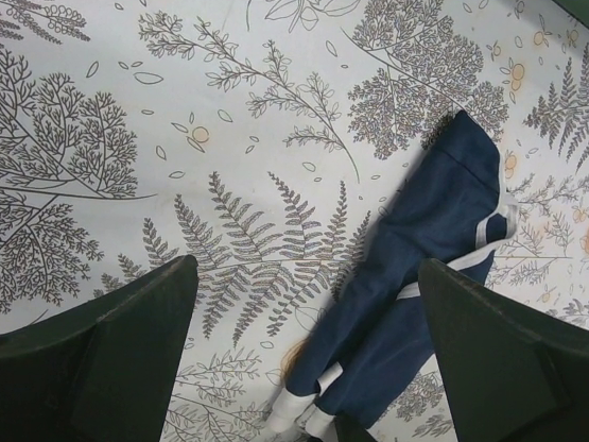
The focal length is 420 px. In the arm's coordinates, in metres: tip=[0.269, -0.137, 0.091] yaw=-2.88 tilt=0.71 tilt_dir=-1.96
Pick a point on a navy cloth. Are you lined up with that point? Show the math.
Navy cloth: pixel (369, 340)
Spot straight below the gripper: (241, 211)
Gap right in the image ≈ 0.074 m
Gap up in the image ≈ -0.092 m
Image right, in the arm's axes = (cos(yaw), sin(yaw)) = (cos(-2.88), sin(-2.88)) = (-0.966, -0.259)
Image up, in the arm's axes = (-sin(yaw), cos(yaw)) = (0.259, -0.966)
Move = gap right × image right + gap up × image up = 0.074 × (-0.966, -0.259) + (-0.092) × (0.259, -0.966) = (-0.095, 0.070) m
Goal = tip + move = (0.269, -0.137) + (-0.095, 0.070) = (0.174, -0.067) m
Distance to move = √((-0.095)² + 0.070²) = 0.118 m
Lined up (within 0.02 m)? 0.118 ≥ 0.02, so no
